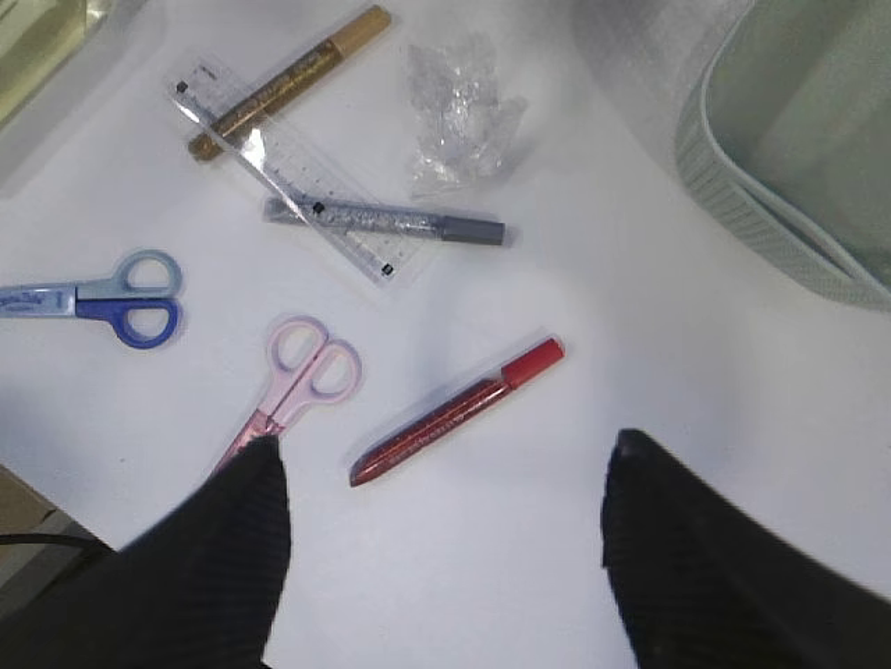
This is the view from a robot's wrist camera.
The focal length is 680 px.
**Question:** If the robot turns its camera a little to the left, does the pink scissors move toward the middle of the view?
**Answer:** Yes.

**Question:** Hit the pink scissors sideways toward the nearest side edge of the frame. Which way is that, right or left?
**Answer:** Left.

